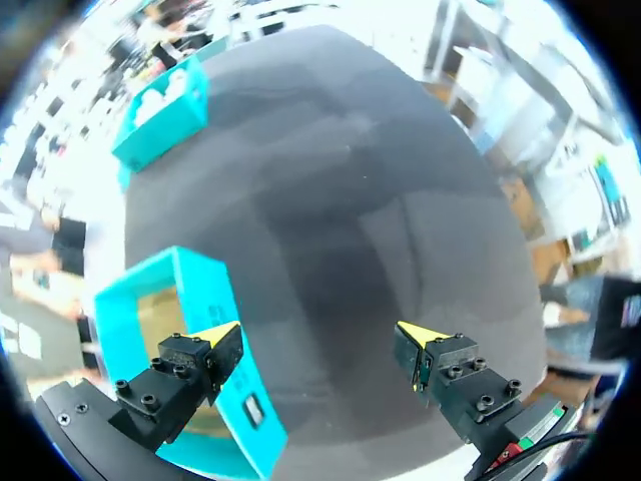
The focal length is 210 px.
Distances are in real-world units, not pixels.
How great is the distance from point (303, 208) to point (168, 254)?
9.53 inches

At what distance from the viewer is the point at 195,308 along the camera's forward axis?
0.234 meters

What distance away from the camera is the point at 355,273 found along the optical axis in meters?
0.348

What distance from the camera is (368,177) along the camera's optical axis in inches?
15.24

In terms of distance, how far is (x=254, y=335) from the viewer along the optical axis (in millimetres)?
336

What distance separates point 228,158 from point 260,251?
0.790ft

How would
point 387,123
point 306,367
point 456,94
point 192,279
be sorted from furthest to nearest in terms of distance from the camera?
point 456,94 > point 387,123 > point 306,367 > point 192,279

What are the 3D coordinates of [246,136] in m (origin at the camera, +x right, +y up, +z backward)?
(-0.172, 0.260, -0.440)

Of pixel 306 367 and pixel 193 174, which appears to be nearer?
pixel 306 367

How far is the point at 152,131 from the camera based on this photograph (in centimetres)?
37.7

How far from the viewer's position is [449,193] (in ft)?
1.204

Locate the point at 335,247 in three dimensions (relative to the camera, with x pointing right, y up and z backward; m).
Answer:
(0.028, -0.003, -0.361)

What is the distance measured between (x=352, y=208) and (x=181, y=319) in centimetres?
39.8

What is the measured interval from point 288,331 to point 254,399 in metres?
0.134

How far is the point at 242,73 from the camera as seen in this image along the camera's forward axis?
0.531 m

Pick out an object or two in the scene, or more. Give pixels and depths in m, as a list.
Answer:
- empty box (245, 373): 0.278 m
- shoebox (165, 111): 0.349 m
- dark tabletop (341, 200): 0.380 m

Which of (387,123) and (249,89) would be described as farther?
(249,89)

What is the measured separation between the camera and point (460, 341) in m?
0.069
